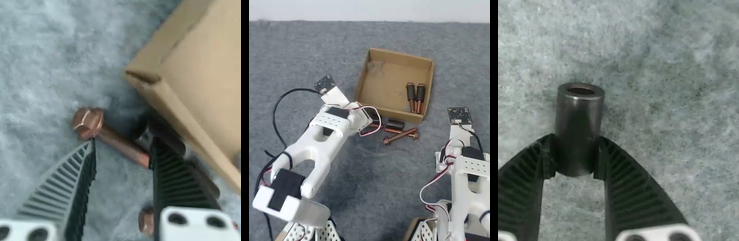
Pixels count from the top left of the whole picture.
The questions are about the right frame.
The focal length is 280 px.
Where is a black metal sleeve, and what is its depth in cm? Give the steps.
Pixel: (577, 117)
Endpoints: (574, 176), (581, 82)
Size in pixels = √((581 - 574)² + (176 - 82)²) = 94 px
True size ≈ 3.9 cm
Depth = focal length · true size / size in pixels = 280 · 3.9 / 94 = 11.6 cm
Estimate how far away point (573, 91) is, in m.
0.112
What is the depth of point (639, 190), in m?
0.094
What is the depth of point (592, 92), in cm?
11.5
